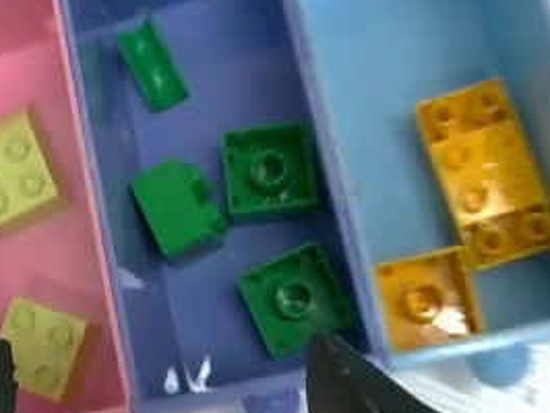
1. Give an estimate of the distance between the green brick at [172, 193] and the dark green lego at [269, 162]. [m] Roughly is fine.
~0.04 metres
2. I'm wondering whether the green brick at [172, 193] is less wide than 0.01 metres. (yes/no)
no
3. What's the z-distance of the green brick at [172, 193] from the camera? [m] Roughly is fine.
~0.29 metres
